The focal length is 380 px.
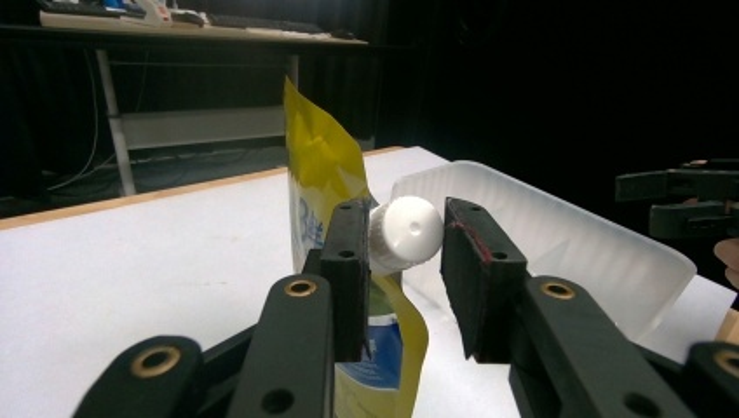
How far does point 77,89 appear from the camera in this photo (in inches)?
55.84

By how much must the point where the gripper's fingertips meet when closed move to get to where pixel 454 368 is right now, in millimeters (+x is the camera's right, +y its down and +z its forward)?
(57, 119, 183)

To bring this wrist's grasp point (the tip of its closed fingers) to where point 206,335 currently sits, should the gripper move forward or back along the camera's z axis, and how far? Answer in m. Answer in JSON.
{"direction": "forward", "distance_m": 0.179}

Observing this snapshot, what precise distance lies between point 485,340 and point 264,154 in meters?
1.909

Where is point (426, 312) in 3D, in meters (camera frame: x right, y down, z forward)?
(0.053, 0.095, 0.344)

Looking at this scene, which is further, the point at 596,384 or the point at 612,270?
the point at 612,270

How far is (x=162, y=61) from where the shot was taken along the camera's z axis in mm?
1437

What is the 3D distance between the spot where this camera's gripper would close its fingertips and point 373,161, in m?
0.543

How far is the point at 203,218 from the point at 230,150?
4.802 feet

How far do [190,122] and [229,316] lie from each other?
4.820 ft

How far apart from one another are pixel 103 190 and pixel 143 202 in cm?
146.7

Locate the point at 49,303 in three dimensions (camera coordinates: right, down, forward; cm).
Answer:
(-25.4, 7.6, 29.8)

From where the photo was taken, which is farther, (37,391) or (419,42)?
(419,42)

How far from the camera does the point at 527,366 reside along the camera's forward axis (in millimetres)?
68

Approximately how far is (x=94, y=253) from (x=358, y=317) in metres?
0.379

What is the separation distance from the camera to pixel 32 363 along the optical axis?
0.834ft

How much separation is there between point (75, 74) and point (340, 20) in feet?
3.405

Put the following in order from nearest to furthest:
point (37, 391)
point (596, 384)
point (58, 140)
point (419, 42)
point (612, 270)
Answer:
point (596, 384), point (37, 391), point (612, 270), point (419, 42), point (58, 140)

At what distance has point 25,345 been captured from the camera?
0.265 m

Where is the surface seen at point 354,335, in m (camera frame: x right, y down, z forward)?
(-0.003, 0.026, 0.078)

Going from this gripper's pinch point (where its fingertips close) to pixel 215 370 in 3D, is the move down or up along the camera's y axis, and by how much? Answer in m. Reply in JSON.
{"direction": "down", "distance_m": 0.020}

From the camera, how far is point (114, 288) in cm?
32.1

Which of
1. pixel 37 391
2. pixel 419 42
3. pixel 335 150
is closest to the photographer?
pixel 335 150

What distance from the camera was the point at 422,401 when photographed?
0.267 meters

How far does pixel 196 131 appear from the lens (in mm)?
1592

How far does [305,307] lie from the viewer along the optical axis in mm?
63
